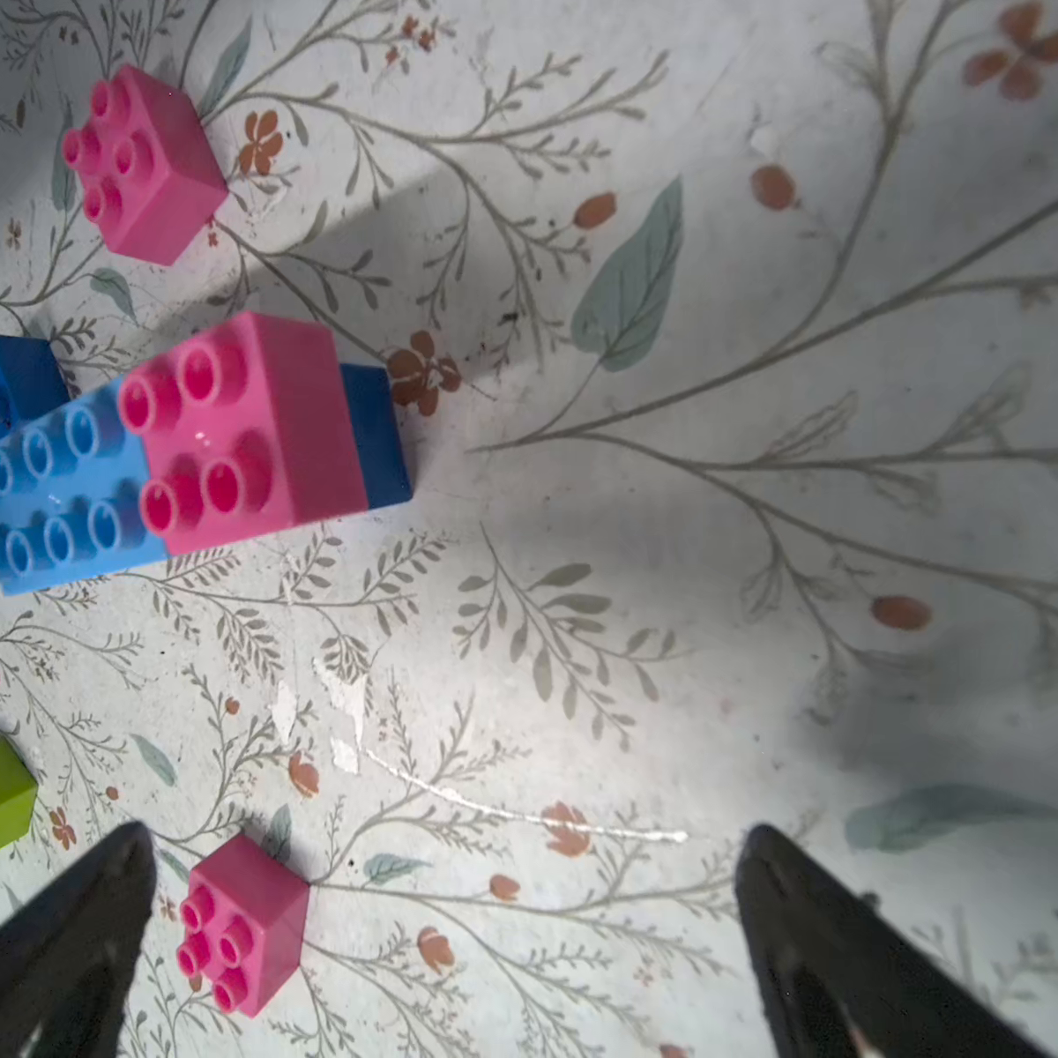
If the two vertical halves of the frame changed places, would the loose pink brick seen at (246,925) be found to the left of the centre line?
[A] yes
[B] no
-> B
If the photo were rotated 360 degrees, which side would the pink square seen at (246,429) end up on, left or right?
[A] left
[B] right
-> A
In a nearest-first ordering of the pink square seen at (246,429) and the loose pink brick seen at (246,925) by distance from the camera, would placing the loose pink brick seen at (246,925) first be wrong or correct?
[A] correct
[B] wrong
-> B
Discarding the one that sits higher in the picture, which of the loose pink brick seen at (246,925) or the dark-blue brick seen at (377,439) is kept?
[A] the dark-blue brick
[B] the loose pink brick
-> B
